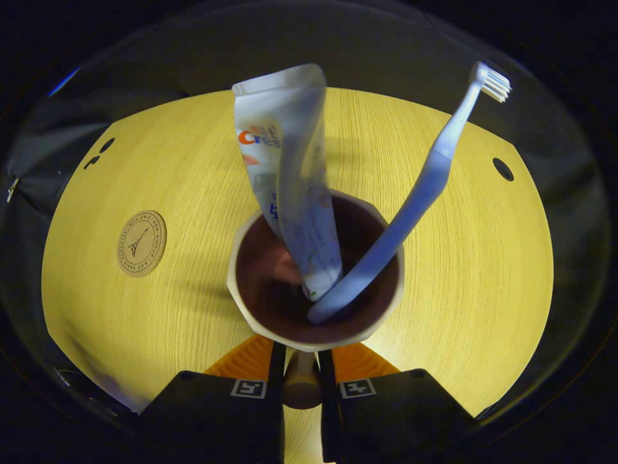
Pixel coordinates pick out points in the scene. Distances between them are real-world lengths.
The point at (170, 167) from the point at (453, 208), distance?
Approximately 14.8 in.
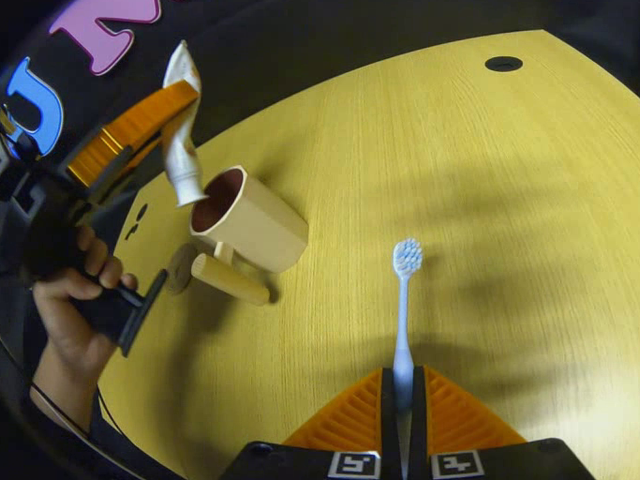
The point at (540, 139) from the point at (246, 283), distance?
Approximately 12.5 in.
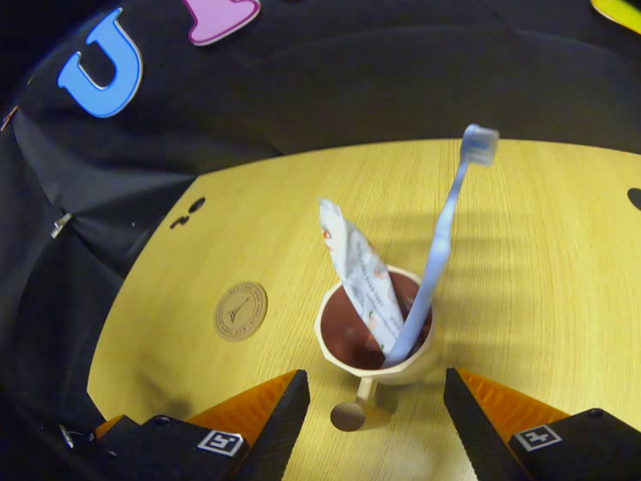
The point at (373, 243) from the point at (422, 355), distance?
Approximately 8.1 in.
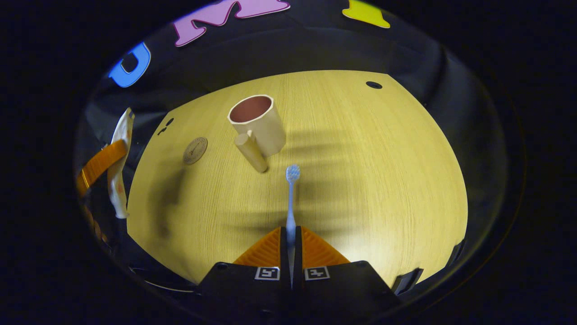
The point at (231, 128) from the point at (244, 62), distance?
Approximately 11.7 in.
